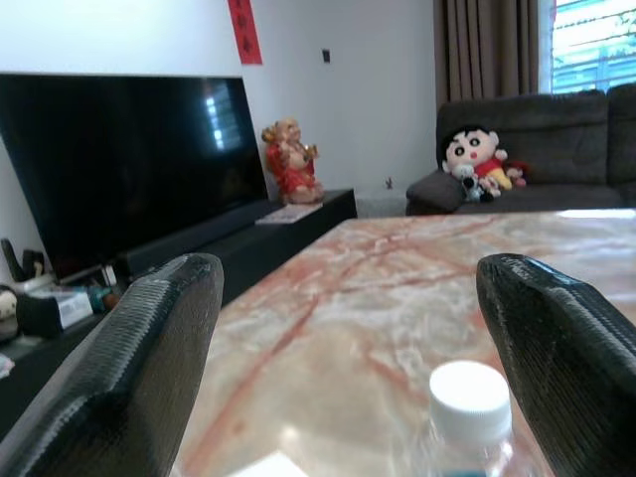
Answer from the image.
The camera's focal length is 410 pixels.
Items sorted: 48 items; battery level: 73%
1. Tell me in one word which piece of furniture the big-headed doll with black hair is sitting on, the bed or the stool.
Sofa
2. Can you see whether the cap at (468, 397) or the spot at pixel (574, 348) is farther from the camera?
the cap at (468, 397)
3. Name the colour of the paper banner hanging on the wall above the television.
Red
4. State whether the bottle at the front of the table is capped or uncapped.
Capped
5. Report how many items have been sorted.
48 items have been sorted.
